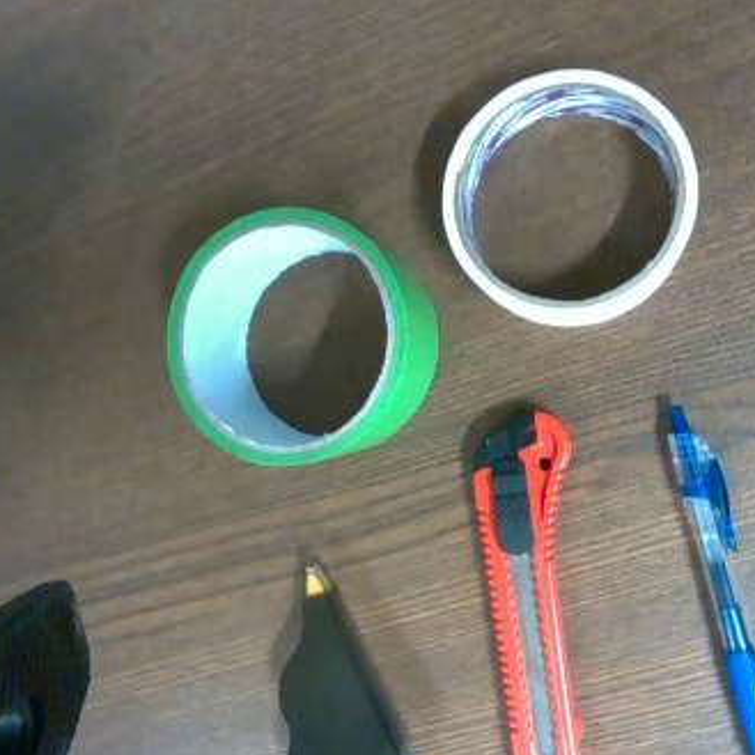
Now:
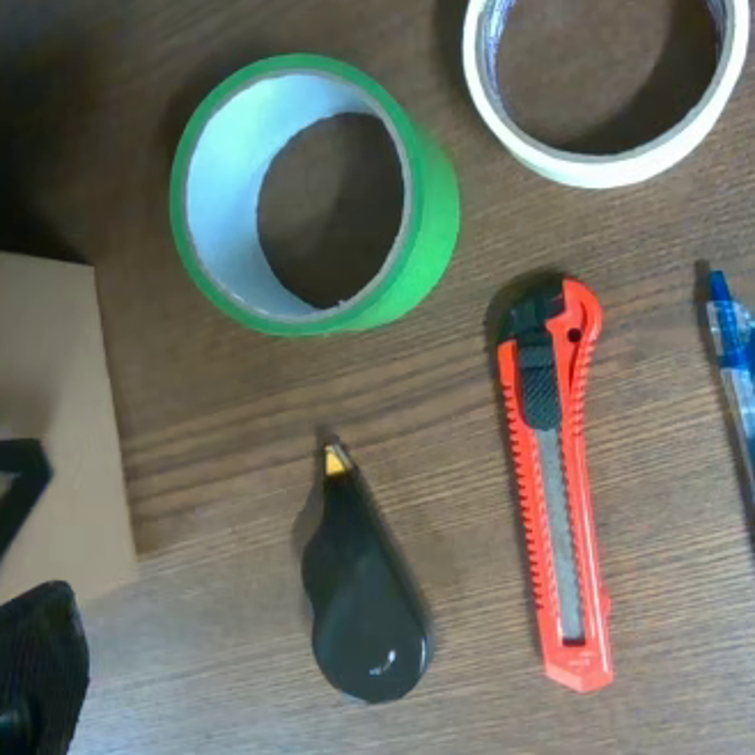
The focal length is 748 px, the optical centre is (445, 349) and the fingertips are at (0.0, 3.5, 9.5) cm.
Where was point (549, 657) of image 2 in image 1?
out of view
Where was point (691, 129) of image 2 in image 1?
[651, 277]
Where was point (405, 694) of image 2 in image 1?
out of view
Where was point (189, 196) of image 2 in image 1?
[185, 332]
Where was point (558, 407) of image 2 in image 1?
[531, 532]
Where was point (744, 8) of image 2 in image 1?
[693, 171]
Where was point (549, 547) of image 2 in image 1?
[523, 669]
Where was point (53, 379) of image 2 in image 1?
[42, 495]
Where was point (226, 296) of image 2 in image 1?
[216, 427]
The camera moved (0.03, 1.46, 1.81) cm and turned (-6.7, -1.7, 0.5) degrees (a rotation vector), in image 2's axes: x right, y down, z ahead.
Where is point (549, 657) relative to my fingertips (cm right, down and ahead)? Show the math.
In image 1: out of view, so can't triangulate
Estimated depth ≈ 27.2 cm
Right of the camera = (x - centre x) × depth / focal length = (549 - 445) × 27.2 / 748 = 3.8 cm
Down from the camera = (y - centre y) × depth / focal length = (657 - 349) × 27.2 / 748 = 11.2 cm
Offset = (right, down, depth) - fingertips = (3.8, 11.2, 27.2) - (0.0, 3.5, 9.5) = (3.8, 7.7, 17.7) cm
Between the fingers? no
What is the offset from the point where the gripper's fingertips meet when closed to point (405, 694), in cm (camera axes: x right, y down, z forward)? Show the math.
In image 1: out of view, so can't triangulate
Estimated depth ≈ 27.6 cm
Right of the camera = (x - centre x) × depth / focal length = (405 - 445) × 27.6 / 748 = -1.5 cm
Down from the camera = (y - centre y) × depth / focal length = (694 - 349) × 27.6 / 748 = 12.7 cm
Offset = (right, down, depth) - fingertips = (-1.5, 12.7, 27.6) - (0.0, 3.5, 9.5) = (-1.5, 9.2, 18.1) cm
Between the fingers? no
